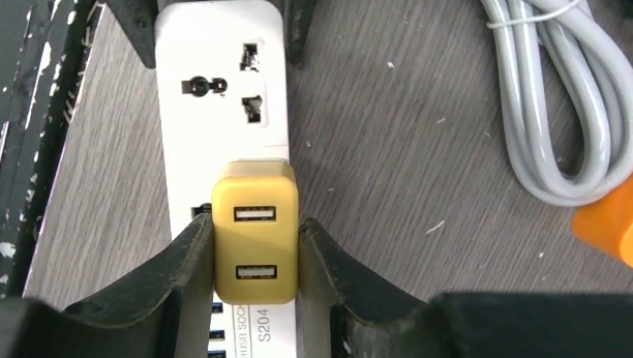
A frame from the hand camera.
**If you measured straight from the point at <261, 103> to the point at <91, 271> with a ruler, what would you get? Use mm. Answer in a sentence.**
Measured point to point, the point at <261, 103> and the point at <91, 271> are 123 millimeters apart.

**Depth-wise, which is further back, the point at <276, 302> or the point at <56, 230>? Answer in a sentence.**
Ranking the point at <276, 302> and the point at <56, 230> by depth, the farther comes out as the point at <56, 230>.

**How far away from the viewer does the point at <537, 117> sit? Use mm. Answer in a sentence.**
The point at <537, 117> sits 179 millimeters from the camera.

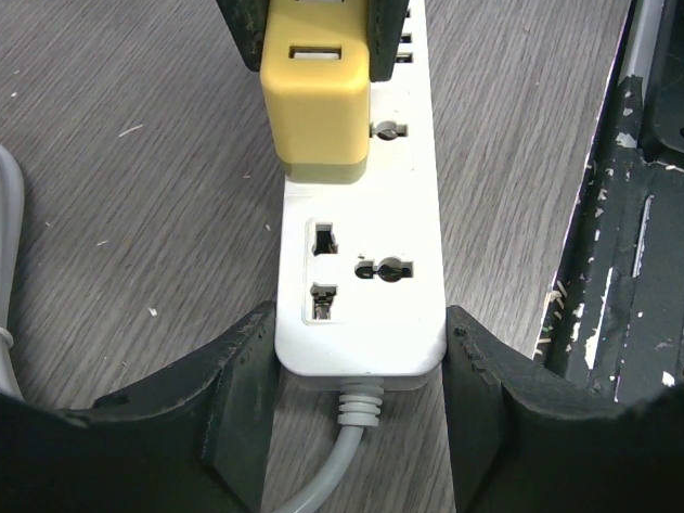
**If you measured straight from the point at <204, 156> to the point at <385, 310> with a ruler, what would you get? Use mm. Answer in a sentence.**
Measured point to point, the point at <204, 156> and the point at <385, 310> are 102 millimeters apart.

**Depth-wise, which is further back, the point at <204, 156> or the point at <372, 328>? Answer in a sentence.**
Ranking the point at <204, 156> and the point at <372, 328> by depth, the farther comes out as the point at <204, 156>.

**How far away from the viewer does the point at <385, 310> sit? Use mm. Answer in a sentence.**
The point at <385, 310> sits 132 millimeters from the camera.

